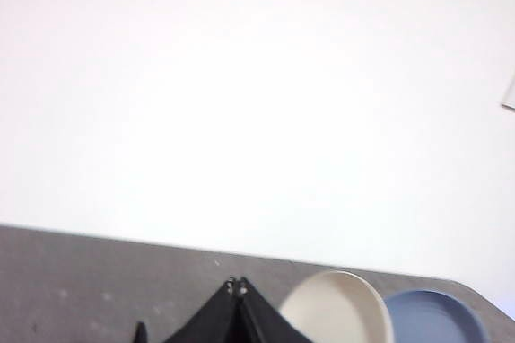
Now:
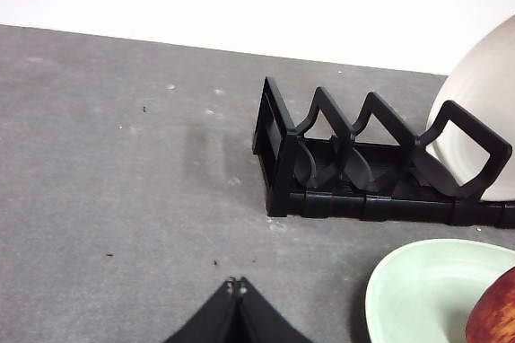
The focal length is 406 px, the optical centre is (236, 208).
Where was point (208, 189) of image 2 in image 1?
out of view
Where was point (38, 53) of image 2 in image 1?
out of view
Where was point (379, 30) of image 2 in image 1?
[248, 229]
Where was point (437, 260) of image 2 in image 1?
out of view
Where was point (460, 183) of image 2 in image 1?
out of view
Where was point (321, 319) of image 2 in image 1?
out of view
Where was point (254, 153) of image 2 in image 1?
out of view
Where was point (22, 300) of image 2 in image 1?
out of view
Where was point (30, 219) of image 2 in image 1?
out of view
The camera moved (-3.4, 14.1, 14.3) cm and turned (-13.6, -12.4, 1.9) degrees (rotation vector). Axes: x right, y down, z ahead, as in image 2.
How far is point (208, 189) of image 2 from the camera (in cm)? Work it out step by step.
In image 1: out of view, so can't triangulate
Depth by eye: about 35.7 cm
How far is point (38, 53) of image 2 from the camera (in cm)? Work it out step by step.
In image 1: out of view, so can't triangulate
Depth by eye: about 55.5 cm
